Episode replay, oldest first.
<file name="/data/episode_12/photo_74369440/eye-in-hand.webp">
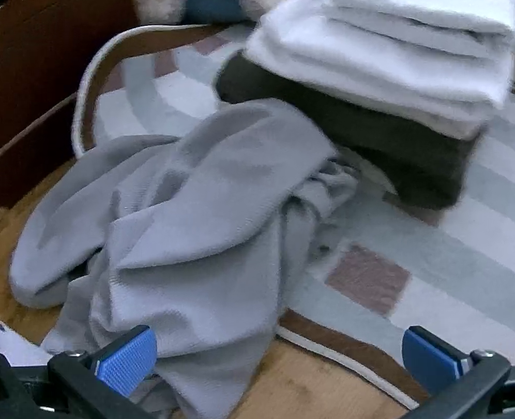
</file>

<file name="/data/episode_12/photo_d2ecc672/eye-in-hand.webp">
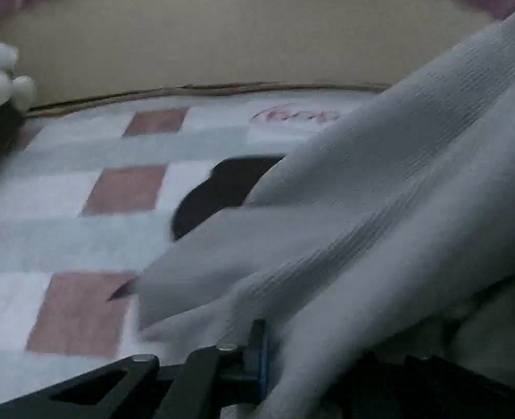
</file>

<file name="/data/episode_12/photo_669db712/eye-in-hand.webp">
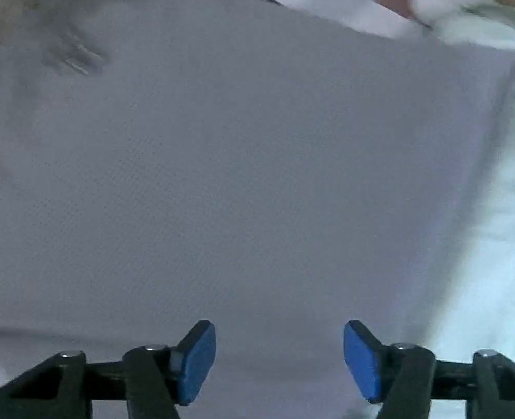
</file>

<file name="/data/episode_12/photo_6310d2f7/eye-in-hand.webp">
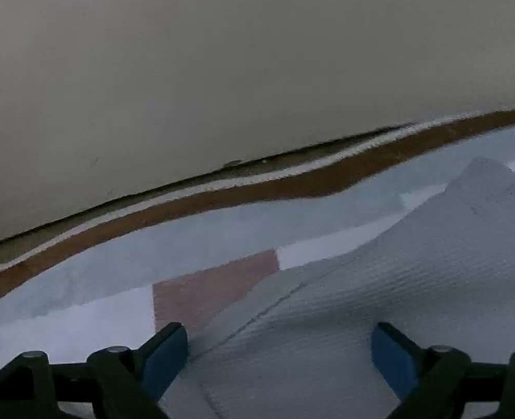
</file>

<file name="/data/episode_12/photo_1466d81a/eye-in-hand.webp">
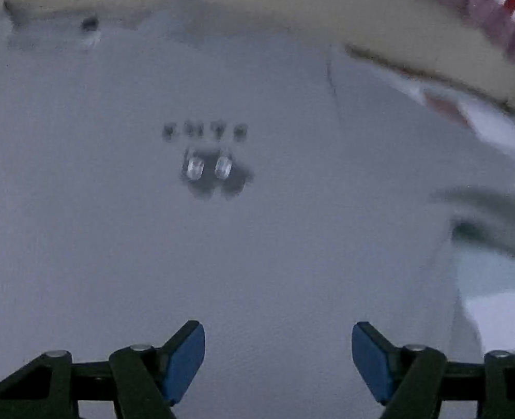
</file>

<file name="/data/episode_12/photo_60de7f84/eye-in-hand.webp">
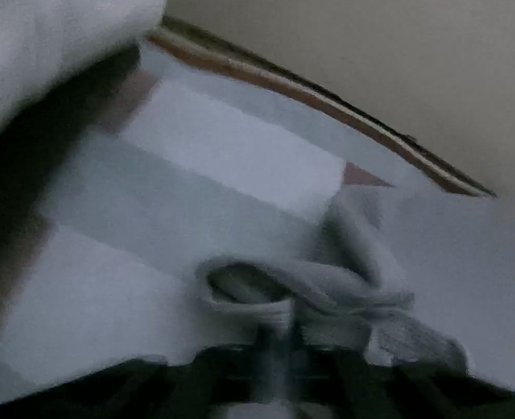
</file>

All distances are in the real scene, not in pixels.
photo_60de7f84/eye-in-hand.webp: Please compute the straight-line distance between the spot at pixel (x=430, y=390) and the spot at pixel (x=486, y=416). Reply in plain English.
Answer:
0.016 meters
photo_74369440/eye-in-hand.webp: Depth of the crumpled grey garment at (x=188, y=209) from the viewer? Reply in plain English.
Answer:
The crumpled grey garment at (x=188, y=209) sits about 0.372 meters away.
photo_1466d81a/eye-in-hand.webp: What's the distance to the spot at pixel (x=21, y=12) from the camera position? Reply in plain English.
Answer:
It's about 0.296 meters away.
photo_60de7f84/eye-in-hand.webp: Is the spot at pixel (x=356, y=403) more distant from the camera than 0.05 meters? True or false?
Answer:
true
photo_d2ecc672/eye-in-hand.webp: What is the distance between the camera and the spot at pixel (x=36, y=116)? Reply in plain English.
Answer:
It's 0.494 meters away.
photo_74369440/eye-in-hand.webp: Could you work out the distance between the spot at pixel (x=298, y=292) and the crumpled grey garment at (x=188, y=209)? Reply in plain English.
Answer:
Approximately 0.147 meters.
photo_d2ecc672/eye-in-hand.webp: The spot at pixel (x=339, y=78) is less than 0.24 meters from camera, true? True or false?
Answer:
false
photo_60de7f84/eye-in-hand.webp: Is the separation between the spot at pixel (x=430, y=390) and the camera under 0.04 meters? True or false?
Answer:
false
